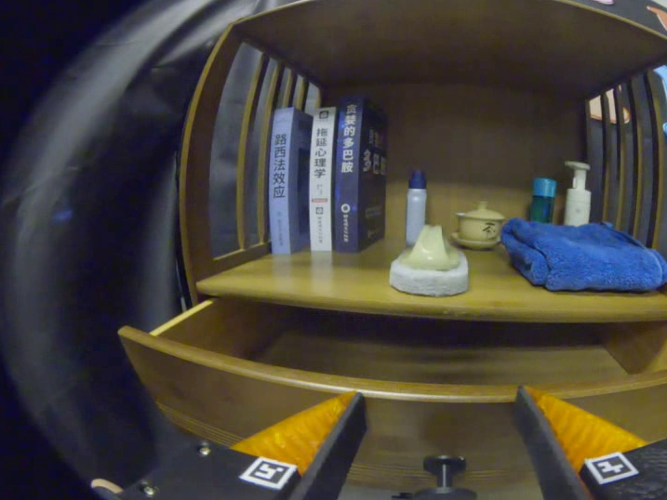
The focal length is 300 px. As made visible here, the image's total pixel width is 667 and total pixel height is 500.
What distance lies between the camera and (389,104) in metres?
0.540

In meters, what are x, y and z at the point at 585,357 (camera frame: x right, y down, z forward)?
(0.311, 0.157, 0.265)

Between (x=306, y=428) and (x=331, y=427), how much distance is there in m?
0.010

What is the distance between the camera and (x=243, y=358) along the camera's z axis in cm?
35.0

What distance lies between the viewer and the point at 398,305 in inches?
9.39

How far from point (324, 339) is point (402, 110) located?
491 millimetres

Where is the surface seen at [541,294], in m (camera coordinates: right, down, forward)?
(0.188, 0.044, 0.228)

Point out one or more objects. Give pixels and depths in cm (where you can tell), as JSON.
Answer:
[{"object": "lidded ceramic cup", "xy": [480, 226], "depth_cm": 41.6}, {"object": "white pump bottle", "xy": [577, 195], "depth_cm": 37.3}, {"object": "dark knob", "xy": [445, 472]}, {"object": "blue cap", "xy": [417, 179], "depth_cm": 46.1}, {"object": "folded blue towel", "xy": [584, 256], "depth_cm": 21.2}, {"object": "wooden drawer", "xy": [435, 400], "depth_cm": 12.3}]

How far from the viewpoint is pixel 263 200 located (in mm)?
442

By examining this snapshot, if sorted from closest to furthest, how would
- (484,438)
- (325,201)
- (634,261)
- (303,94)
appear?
1. (484,438)
2. (634,261)
3. (325,201)
4. (303,94)

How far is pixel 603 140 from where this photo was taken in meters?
0.326

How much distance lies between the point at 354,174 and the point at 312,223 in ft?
0.339

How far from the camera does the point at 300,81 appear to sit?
49.0cm

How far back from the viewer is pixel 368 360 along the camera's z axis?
1.136 ft

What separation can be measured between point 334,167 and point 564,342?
444mm

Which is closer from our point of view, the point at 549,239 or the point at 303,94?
the point at 549,239

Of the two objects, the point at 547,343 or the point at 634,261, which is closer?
the point at 634,261

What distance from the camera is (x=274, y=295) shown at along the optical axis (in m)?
0.281
